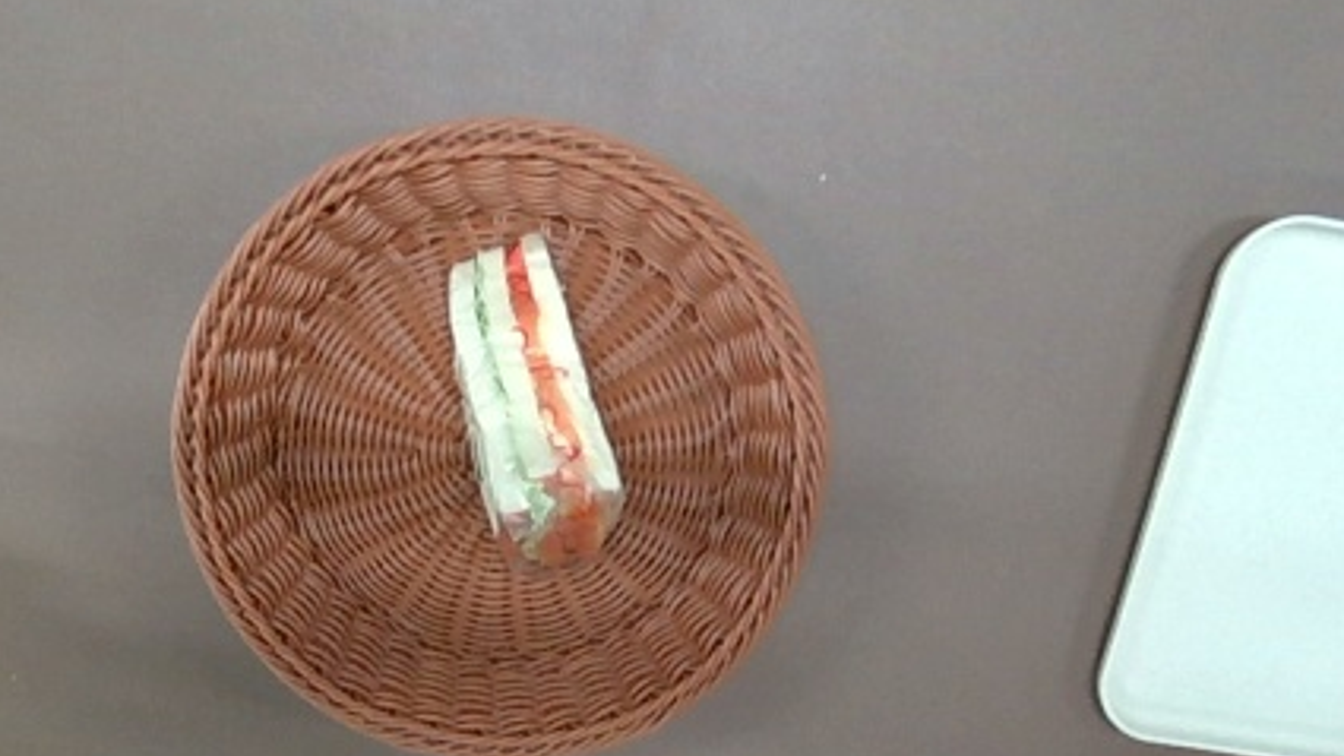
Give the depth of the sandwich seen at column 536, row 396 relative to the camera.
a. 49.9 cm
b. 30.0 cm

a

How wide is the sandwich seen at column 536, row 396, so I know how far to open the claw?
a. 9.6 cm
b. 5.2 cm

b

